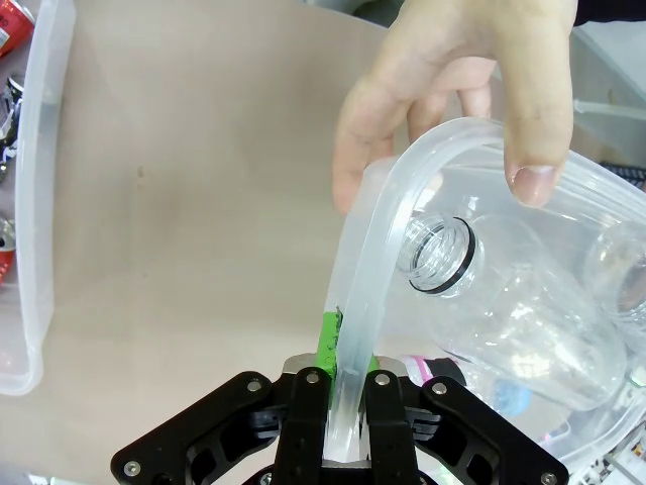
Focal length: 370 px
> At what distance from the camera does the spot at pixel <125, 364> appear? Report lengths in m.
0.33
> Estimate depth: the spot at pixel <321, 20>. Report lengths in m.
0.28
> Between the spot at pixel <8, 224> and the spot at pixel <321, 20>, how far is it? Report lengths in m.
0.34
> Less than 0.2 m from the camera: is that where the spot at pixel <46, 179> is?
No.
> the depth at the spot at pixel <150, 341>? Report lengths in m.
0.33
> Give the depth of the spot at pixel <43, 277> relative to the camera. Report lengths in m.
0.27
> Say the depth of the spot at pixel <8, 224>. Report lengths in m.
0.25
